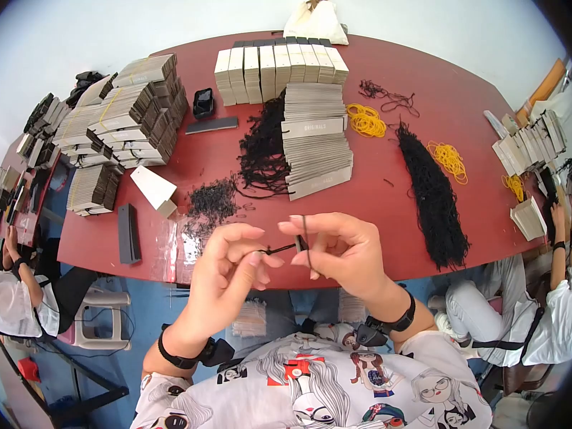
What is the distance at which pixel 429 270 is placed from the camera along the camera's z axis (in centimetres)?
35.0

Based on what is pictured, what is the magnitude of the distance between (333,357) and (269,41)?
0.80 m

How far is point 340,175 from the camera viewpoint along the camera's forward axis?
40.2cm

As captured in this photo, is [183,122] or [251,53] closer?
[251,53]

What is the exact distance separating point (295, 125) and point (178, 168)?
26.5 cm

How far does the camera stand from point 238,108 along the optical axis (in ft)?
1.66

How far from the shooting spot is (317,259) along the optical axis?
202 mm

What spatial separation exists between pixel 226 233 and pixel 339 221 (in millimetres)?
104

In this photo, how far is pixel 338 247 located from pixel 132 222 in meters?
0.39

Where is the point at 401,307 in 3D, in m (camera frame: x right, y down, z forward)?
(0.162, 0.128, 0.254)

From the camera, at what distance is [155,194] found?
0.35 meters

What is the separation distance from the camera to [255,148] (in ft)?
1.44

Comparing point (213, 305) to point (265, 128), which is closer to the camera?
point (213, 305)

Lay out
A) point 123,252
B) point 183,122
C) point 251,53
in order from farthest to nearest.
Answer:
point 183,122 → point 251,53 → point 123,252

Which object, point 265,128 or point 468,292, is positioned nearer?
point 265,128

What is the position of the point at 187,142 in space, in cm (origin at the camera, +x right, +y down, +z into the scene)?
(-22.7, -17.0, 45.7)

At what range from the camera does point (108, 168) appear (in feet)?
1.23

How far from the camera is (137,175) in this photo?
37.2 centimetres

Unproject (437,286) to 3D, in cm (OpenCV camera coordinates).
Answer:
(95.5, 44.9, 108.1)

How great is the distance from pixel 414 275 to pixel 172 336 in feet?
1.32

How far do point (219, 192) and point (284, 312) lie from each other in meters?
0.35

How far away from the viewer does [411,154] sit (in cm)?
42.4

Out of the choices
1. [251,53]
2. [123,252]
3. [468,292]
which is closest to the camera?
[123,252]
